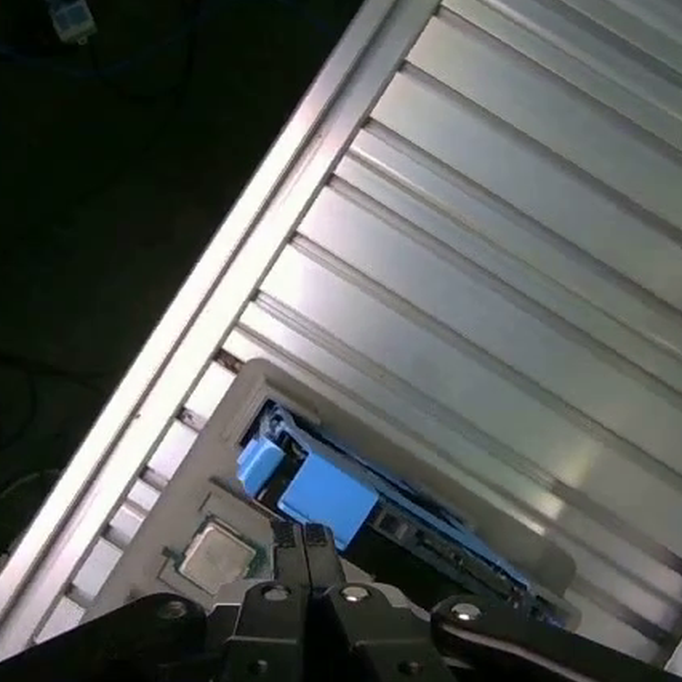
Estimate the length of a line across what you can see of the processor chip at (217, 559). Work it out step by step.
Actual size ≈ 3.3 cm
Edge pixels: (199, 585), (234, 536)
Apparent size = sqrt((234 - 199)^2 + (585 - 536)^2) = 60 px
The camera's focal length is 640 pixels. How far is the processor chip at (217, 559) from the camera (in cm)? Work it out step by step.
Distance = focal length * actual size / apparent size = 640 * 3.3 / 60 = 35.2 cm
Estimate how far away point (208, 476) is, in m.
0.35
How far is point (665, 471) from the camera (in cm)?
35.7
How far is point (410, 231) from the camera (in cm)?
36.6
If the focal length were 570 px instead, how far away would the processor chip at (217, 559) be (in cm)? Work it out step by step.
Distance = focal length * actual size / apparent size = 570 * 3.3 / 60 = 31.4 cm
